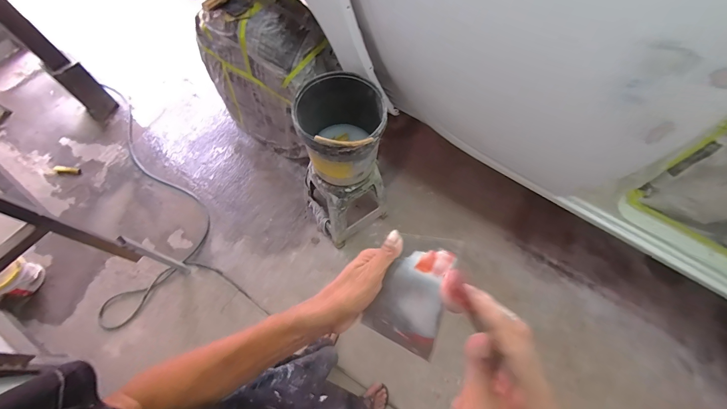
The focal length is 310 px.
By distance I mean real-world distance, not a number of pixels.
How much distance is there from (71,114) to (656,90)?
8.083ft

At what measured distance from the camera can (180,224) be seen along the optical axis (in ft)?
5.354

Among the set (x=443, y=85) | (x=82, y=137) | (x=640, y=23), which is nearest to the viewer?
(x=640, y=23)

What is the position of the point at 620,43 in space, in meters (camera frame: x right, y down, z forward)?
(0.551, -0.345, 0.664)

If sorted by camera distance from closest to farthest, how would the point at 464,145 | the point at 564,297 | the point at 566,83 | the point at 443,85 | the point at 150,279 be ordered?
1. the point at 566,83
2. the point at 443,85
3. the point at 464,145
4. the point at 564,297
5. the point at 150,279

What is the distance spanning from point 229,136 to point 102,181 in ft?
2.274

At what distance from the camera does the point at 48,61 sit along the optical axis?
141.1 cm

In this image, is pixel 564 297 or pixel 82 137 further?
pixel 82 137

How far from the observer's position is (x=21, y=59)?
1722mm

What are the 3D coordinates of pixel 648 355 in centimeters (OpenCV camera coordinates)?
(125.3, 66.1, 135.9)

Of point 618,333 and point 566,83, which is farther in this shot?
point 618,333

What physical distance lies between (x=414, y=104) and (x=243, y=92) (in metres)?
0.822

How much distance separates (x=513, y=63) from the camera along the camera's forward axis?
0.882 metres

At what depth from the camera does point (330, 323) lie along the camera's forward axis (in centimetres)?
35.9

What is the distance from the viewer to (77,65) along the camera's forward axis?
150.9cm

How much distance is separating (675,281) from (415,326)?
1931mm

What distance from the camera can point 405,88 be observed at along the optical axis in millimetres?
1106

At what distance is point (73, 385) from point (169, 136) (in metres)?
1.866

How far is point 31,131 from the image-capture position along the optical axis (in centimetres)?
164.7

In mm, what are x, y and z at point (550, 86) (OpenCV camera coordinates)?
(499, -317, 827)

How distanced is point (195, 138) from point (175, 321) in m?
0.991

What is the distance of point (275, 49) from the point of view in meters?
1.147

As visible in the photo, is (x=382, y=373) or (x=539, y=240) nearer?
(x=382, y=373)
